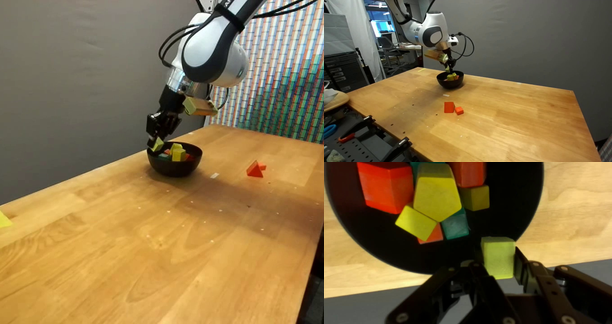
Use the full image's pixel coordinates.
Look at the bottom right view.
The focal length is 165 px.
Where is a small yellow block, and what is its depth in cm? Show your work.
Pixel: (414, 223)
Edge pixels: (401, 213), (431, 233)
Span in the image = √((431 − 401)² + (233 − 213)²) = 36 px
True span ≈ 2.8 cm
Depth = focal length × true span / span in the image = 165 × 2.8 / 36 = 12.8 cm
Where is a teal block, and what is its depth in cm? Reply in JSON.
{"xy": [456, 226], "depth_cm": 17.6}
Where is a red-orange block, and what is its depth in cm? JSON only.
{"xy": [387, 189], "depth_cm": 13.8}
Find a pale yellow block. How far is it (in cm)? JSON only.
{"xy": [498, 254], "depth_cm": 15.2}
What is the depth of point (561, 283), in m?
0.116
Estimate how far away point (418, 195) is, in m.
0.121
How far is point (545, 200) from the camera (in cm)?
23.3
